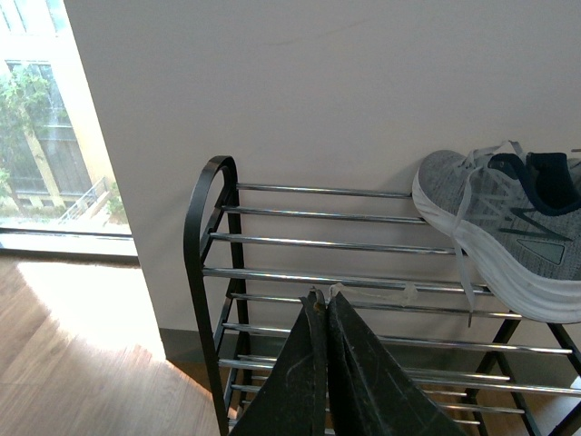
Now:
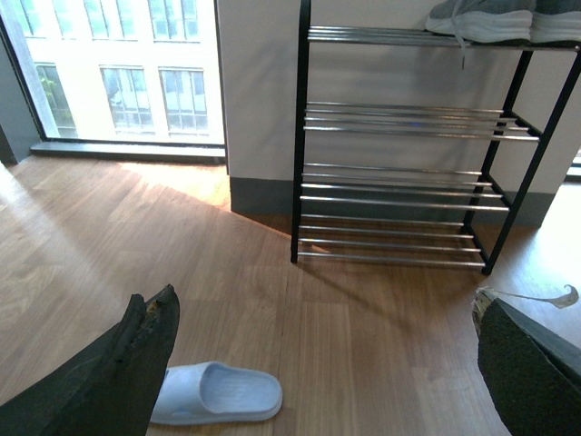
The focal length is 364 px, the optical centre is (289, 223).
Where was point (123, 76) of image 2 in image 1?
hidden
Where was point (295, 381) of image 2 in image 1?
hidden
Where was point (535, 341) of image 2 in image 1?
on the gripper
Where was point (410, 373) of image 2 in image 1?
hidden
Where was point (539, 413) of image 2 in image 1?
on the gripper
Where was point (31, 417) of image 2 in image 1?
on the gripper
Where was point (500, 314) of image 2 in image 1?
on the gripper
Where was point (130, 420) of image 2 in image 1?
on the gripper
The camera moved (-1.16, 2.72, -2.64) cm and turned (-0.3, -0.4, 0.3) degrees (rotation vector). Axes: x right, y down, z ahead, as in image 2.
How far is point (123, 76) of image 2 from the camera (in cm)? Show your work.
Match in image 1: hidden, so can't triangulate
Depth ~ 143.2 cm
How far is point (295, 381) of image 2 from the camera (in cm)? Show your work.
Match in image 1: hidden, so can't triangulate
Depth ~ 63.4 cm
